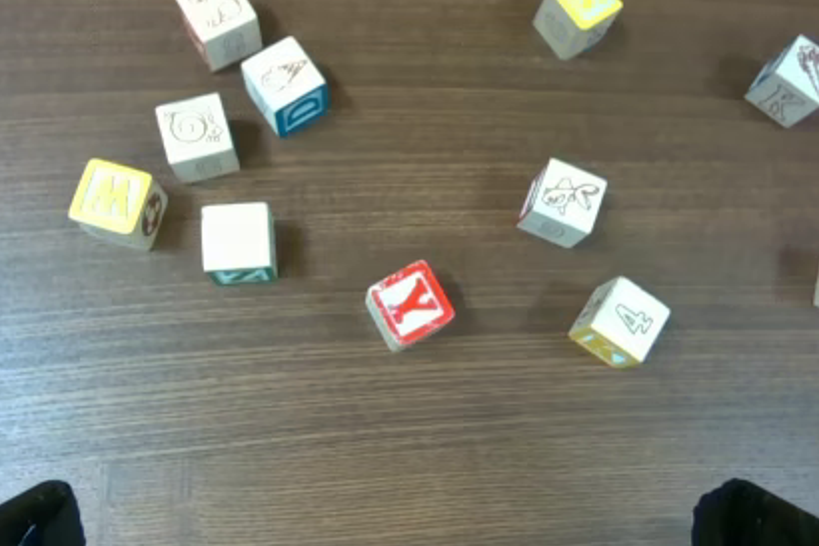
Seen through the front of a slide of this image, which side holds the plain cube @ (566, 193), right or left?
right
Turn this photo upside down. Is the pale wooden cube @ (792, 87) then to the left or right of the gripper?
left
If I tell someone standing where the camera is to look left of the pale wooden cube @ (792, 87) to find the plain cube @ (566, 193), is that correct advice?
yes
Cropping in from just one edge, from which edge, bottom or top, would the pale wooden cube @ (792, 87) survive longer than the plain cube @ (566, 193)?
bottom
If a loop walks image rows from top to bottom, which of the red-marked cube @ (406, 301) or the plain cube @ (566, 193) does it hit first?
the plain cube
